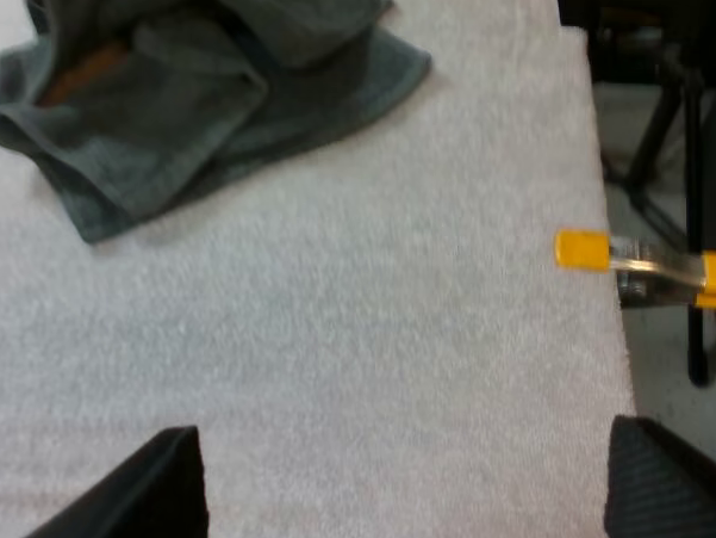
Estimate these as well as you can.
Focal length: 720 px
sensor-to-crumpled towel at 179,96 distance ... 19.3 inches
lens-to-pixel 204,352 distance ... 17.0 inches
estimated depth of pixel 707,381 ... 39.4 inches
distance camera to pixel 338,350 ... 16.9 inches
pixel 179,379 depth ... 16.7 inches
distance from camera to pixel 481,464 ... 15.7 inches
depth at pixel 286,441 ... 16.0 inches
